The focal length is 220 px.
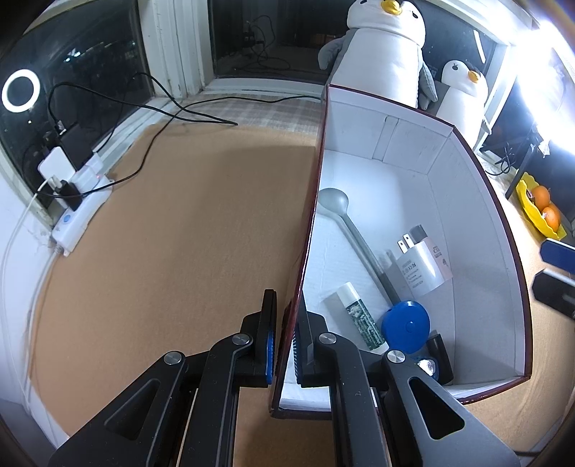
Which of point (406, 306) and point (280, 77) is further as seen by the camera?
point (280, 77)

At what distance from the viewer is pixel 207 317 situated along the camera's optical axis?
6.98 inches

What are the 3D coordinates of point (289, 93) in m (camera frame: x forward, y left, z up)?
(0.409, -0.012, 0.318)

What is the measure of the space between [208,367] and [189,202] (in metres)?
0.22

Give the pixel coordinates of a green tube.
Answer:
[361,316]

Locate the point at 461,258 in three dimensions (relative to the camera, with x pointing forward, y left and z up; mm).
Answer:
(190, -201, -21)

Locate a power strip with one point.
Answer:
[79,212]

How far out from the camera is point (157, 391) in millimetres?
48

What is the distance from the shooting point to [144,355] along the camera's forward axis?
15.2cm

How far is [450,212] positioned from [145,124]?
55.1cm

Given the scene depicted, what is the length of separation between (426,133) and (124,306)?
0.42 metres

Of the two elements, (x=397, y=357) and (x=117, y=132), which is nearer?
(x=397, y=357)

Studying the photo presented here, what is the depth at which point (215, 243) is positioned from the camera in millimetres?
216

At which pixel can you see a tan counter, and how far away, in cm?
(170,232), 22.0 cm

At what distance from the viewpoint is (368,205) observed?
0.25 metres

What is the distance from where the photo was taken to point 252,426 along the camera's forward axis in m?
0.13

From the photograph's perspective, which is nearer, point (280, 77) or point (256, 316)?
point (256, 316)

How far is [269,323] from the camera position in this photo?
89mm

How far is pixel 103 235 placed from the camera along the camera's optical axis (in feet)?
0.70

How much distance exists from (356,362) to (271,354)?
0.03 m
